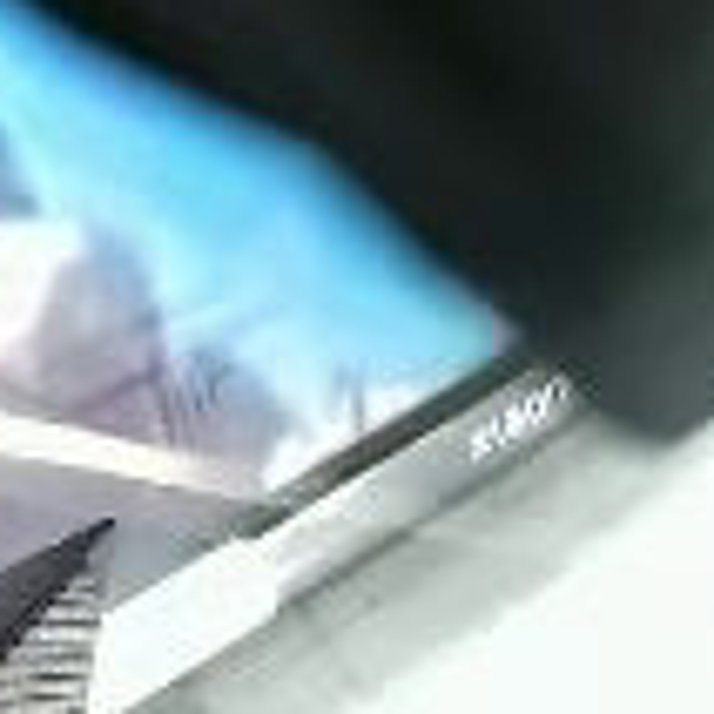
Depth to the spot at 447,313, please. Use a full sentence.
The distance from the camera to the spot at 447,313 is 23.7 cm.
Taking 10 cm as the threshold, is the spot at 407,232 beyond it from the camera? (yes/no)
yes
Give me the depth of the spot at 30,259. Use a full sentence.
The distance between the lens and the spot at 30,259 is 18.8 cm.
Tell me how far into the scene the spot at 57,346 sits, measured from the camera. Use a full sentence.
From where the picture was taken, the spot at 57,346 is about 19.4 cm away.
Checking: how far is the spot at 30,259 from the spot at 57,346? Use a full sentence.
The distance of the spot at 30,259 from the spot at 57,346 is about 1.2 cm.
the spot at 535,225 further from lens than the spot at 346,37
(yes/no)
yes
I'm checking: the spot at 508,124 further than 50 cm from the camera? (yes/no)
no
